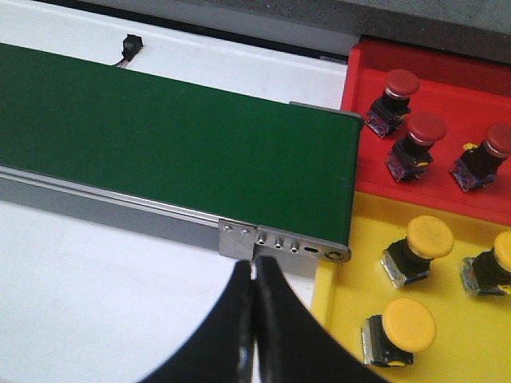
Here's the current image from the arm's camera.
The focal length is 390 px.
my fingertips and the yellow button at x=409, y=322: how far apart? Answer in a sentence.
From the end effector fingertips to the yellow button at x=409, y=322 it is 20.8 centimetres.

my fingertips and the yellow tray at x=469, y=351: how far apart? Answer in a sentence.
From the end effector fingertips to the yellow tray at x=469, y=351 it is 31.5 centimetres.

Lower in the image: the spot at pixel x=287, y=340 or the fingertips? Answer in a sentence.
The spot at pixel x=287, y=340 is lower in the image.

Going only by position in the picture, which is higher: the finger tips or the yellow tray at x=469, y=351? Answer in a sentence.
The finger tips are higher in the picture.

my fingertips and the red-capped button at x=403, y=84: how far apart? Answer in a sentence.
From the end effector fingertips to the red-capped button at x=403, y=84 it is 37.4 centimetres.

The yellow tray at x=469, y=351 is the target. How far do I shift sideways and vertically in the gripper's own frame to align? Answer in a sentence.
It's 18.3 centimetres right and 18.8 centimetres down in the gripper's frame.

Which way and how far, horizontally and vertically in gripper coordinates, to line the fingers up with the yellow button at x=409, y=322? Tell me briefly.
The gripper should go 10.7 centimetres right and 12.1 centimetres down.

